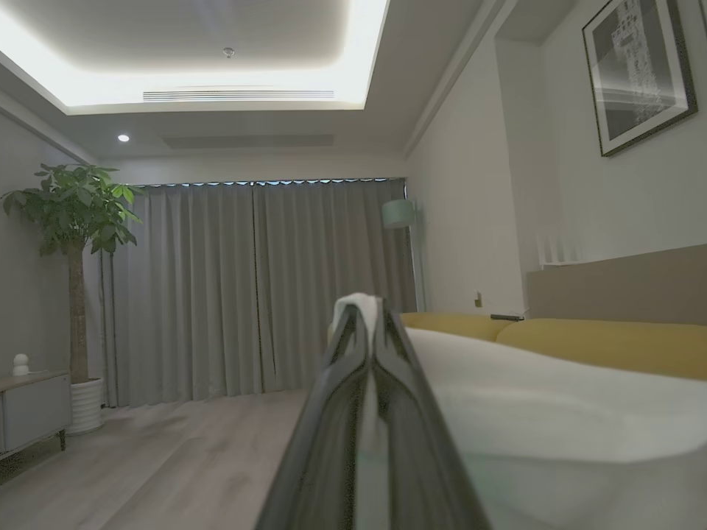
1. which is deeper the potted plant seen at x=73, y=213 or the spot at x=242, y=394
spot at x=242, y=394
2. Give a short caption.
Gripper holding white cloth in a living room
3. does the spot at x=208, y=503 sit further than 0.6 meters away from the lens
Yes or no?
yes
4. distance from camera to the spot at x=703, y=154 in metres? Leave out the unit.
1.14
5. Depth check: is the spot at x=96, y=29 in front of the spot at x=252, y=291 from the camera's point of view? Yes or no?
yes
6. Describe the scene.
A living room with a pale wood floor has long grey curtains drawn across the far wall and a lit recessed ceiling. A tall potted plant stands beside a low cabinet on the left, and yellow cushions and a framed picture are on the right. In the foreground, dark gripper jaws hold a piece of white fabric.
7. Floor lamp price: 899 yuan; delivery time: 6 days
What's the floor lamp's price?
The floor lamp costs 899 yuan.
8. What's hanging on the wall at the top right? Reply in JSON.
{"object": "framed picture"}
